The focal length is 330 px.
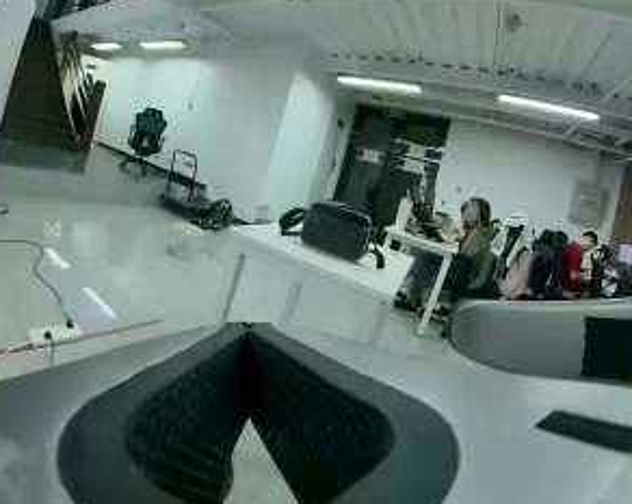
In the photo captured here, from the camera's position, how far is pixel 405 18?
2808 mm

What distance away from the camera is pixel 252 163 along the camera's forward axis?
424.6 centimetres

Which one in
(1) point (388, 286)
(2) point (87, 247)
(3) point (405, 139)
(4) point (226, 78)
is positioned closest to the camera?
(1) point (388, 286)

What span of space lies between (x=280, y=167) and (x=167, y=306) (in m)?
2.93

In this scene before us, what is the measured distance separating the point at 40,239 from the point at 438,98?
515.8cm

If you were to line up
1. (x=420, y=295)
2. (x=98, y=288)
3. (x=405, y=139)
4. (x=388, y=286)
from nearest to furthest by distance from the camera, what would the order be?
1. (x=388, y=286)
2. (x=98, y=288)
3. (x=420, y=295)
4. (x=405, y=139)

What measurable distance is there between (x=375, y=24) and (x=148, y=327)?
3.65m

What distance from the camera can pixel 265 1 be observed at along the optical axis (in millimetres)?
2597

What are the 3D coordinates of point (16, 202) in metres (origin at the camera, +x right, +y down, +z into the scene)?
(-2.631, -0.298, 2.113)

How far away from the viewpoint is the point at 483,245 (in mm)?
2698

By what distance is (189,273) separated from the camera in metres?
2.42

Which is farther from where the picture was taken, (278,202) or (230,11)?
(278,202)

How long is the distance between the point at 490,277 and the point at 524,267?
0.983 ft

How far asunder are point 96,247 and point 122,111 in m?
4.48

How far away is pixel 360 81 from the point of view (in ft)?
13.10

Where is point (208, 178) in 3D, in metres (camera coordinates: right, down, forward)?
(-1.570, -1.061, 4.535)

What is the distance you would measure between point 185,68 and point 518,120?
5409 millimetres

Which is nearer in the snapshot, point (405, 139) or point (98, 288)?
point (98, 288)

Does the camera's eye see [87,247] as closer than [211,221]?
Yes

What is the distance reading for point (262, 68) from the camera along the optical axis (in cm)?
400.3

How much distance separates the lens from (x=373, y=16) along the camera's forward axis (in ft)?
9.55

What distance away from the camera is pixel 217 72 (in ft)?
14.07

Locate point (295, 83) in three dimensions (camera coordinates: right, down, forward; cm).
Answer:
(-20.6, -222.4, 393.5)
